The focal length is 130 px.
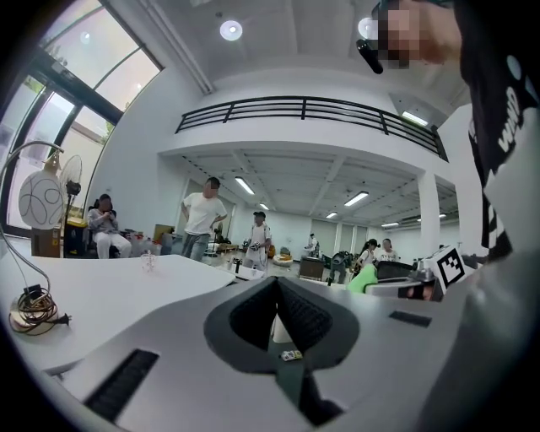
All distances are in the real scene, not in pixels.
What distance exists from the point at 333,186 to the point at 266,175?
189.9 centimetres

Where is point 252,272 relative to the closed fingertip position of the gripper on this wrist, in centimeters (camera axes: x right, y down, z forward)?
(-25.0, 65.9, 140.9)

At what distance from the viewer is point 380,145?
1.417 metres

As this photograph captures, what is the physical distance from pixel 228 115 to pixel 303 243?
5.125m

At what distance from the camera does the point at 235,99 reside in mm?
2360

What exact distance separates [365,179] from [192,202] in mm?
3530

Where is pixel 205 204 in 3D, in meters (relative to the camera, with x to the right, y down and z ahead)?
(-0.922, -0.155, 1.648)

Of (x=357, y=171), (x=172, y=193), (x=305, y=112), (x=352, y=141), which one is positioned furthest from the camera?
(x=172, y=193)

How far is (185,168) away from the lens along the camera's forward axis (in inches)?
126.25

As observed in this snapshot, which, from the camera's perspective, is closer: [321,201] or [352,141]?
[352,141]

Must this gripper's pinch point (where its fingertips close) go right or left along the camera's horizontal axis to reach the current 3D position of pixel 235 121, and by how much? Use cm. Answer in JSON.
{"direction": "left", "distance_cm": 72.5}

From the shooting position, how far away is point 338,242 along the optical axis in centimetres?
527.8

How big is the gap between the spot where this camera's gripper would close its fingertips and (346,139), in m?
2.108

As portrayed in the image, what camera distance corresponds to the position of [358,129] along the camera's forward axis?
1.512 metres

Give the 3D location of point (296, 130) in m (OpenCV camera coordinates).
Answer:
(0.368, -1.276, 1.676)

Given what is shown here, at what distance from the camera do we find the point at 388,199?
318.1cm

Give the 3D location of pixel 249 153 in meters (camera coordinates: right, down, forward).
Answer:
(-0.486, -1.334, 2.566)

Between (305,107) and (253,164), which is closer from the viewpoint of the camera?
(305,107)

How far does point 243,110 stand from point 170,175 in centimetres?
246.0

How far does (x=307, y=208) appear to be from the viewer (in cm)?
533.6

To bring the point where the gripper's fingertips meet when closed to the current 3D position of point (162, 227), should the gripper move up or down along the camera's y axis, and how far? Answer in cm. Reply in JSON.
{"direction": "down", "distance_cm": 25.2}

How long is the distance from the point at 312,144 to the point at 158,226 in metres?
3.832

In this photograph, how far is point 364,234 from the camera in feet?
16.724

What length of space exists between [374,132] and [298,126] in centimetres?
122.3

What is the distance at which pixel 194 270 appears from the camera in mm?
753

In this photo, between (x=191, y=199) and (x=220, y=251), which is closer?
(x=191, y=199)

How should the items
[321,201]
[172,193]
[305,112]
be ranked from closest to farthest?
[305,112] → [172,193] → [321,201]
